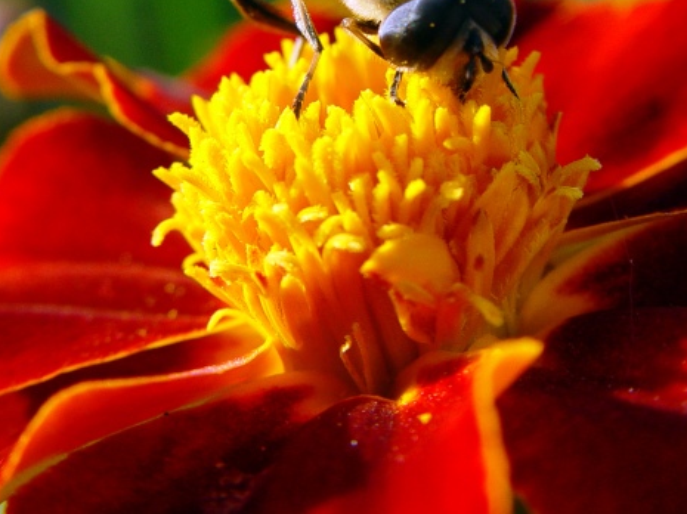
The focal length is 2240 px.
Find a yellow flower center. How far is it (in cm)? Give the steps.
Position in the image: (371, 208)
Endpoints: (176, 204), (566, 213)
Size in pixels = √((566 − 176)² + (213 − 204)²) = 390 px
True size ≈ 1.4 cm
Distance = focal length × true size / size in pixels = 2240 × 1.4 / 390 = 8.0 cm
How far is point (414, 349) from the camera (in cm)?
8.2
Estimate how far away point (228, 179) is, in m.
0.08
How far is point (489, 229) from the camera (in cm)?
7.9
